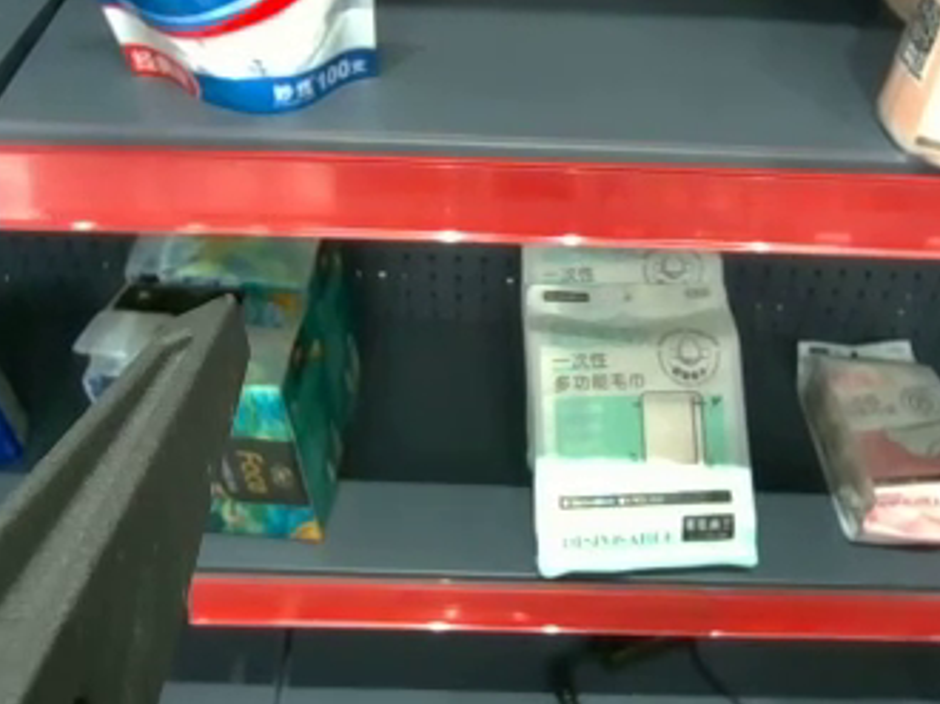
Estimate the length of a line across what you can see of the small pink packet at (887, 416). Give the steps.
Real size ≈ 18.5 cm
Endpoints: (864, 346), (929, 544)
Apparent size = √((929 - 864)² + (544 - 346)²) = 208 px
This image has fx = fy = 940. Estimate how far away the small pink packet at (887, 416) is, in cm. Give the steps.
Distance = focal length · real size / apparent size = 940 · 18.5 / 208 = 83.6 cm
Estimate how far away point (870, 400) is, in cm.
79.8
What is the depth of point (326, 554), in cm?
70.6
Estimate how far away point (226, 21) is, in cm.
41.2
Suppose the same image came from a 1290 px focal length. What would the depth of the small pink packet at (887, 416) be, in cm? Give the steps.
Distance = focal length · real size / apparent size = 1290 · 18.5 / 208 = 114.7 cm
